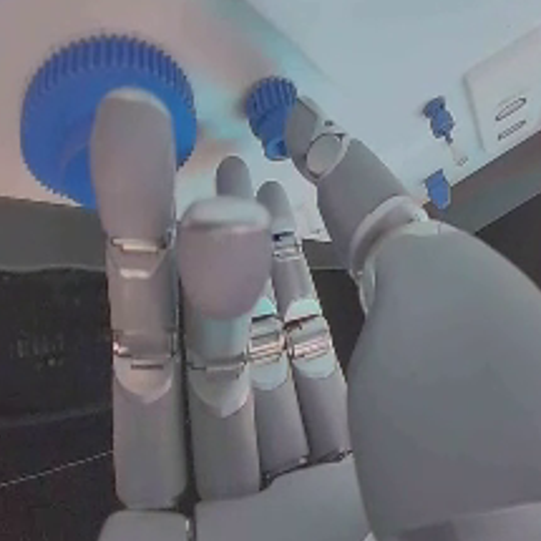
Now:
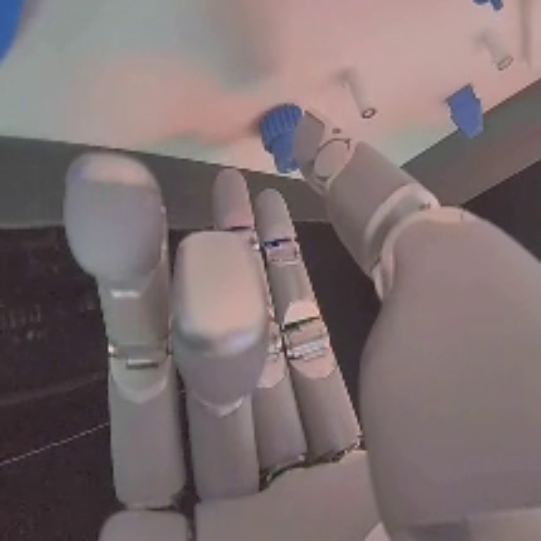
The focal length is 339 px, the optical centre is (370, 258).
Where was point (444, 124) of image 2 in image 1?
[421, 197]
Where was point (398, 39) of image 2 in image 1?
[387, 154]
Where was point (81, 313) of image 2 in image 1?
[99, 343]
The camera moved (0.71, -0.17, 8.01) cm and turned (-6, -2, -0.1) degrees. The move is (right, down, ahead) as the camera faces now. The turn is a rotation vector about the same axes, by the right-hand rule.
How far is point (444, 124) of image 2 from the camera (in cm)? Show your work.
Same point in image 1: (421, 197)
Lens distortion: too large to triangulate
Estimated depth ≈ 25.1 cm
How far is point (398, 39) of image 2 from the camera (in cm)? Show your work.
Same point in image 1: (387, 154)
Lens distortion: too large to triangulate
Estimated depth ≈ 13.9 cm
